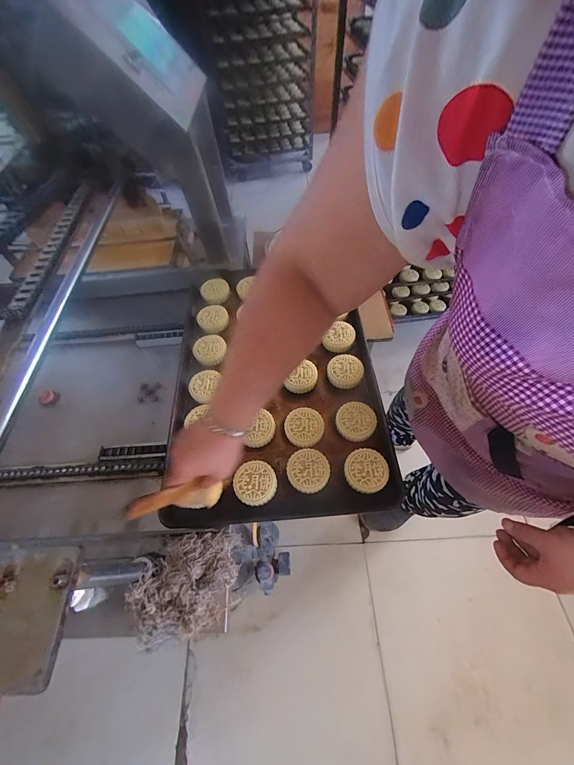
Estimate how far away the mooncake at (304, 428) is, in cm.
53.9
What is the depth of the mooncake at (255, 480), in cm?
49.5
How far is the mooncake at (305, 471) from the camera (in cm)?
49.9
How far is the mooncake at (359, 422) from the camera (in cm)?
53.6
